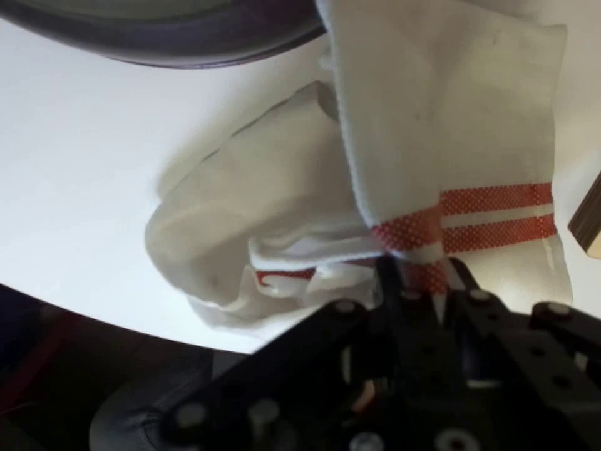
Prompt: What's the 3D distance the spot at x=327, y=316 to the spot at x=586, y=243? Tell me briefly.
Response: approx 22.3 cm

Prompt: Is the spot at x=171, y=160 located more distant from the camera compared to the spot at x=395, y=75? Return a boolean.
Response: true

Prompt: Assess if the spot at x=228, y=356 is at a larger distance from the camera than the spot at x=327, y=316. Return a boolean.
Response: true

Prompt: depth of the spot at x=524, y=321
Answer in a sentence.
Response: That's 11.9 cm.

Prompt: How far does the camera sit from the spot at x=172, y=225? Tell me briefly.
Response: 28.8 cm, roughly.

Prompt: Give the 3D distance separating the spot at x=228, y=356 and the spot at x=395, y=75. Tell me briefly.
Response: Straight line: 105.8 cm.

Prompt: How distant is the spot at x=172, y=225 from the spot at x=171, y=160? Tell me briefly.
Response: 4.1 cm

